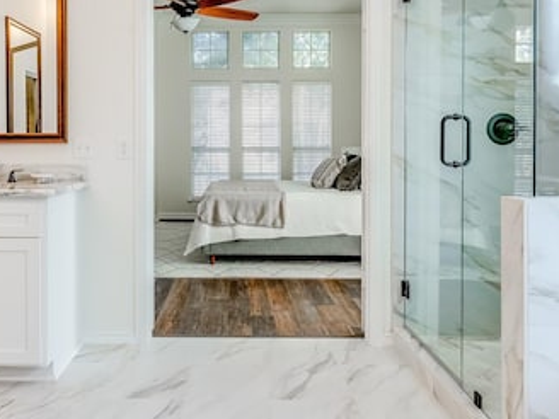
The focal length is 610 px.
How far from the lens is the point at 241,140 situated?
7.84m

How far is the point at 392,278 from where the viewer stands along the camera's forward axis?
3.33 metres

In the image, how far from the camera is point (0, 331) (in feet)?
8.38

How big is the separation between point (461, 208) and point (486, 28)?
29.9 inches

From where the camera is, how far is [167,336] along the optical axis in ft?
10.9

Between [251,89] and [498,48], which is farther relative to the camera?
[251,89]

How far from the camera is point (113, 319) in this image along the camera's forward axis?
3.19m

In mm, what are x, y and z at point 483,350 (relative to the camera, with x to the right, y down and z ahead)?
(723, 497, 2331)

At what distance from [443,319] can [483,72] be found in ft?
3.54

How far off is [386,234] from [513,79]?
130 cm

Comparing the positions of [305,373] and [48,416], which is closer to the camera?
[48,416]

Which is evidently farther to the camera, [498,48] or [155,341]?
[155,341]

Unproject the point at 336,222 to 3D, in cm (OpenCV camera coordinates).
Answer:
(46, 10, 517)

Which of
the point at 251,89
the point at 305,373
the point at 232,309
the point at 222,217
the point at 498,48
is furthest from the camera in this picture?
the point at 251,89

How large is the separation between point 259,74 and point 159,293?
4.32 metres

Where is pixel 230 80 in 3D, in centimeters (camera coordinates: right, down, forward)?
(-63, -167, 776)

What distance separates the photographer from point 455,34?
8.97 ft

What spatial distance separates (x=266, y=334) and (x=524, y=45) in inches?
78.9

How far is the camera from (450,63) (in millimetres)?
2795

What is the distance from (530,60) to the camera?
2014 millimetres

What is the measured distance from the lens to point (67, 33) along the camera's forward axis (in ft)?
9.84

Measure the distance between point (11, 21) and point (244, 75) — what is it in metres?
4.95

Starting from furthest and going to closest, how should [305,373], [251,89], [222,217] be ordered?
[251,89] > [222,217] > [305,373]
